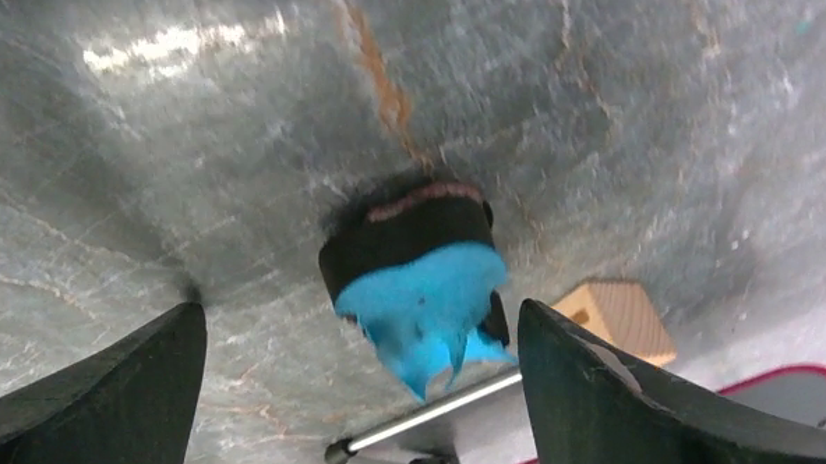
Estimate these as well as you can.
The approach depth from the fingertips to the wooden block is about 3.0cm.
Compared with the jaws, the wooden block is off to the right.
